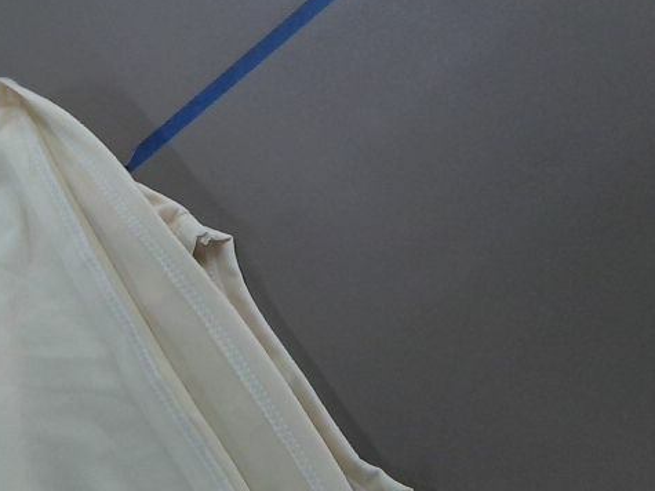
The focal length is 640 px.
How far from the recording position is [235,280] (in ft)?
1.043

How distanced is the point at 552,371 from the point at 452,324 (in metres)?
0.047

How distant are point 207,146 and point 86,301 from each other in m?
0.100

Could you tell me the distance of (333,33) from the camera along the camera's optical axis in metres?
0.327

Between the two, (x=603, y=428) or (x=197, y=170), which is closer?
(x=603, y=428)

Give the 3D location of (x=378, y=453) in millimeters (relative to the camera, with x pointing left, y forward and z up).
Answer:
(-23, 293, -94)

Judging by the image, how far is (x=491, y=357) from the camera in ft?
0.939

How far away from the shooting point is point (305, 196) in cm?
31.8

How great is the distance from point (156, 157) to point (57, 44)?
3.94 inches

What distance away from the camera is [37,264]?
13.40 inches

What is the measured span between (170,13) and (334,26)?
0.095m

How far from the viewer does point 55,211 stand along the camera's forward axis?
0.329 meters

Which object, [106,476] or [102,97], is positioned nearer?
[106,476]

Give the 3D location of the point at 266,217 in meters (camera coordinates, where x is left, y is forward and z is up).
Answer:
(0.030, 0.321, 0.014)

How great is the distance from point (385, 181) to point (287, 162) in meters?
0.051

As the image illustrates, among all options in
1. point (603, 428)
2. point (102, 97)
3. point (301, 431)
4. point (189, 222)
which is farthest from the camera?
point (102, 97)

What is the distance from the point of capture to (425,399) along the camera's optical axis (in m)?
0.291

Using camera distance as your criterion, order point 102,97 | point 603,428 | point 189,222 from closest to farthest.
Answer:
point 603,428, point 189,222, point 102,97

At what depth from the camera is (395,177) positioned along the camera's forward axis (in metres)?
0.308

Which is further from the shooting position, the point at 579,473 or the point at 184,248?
the point at 184,248

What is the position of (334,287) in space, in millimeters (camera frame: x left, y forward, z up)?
(-3, 308, -20)

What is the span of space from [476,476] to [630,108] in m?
0.178

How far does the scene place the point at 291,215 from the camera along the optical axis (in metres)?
0.318
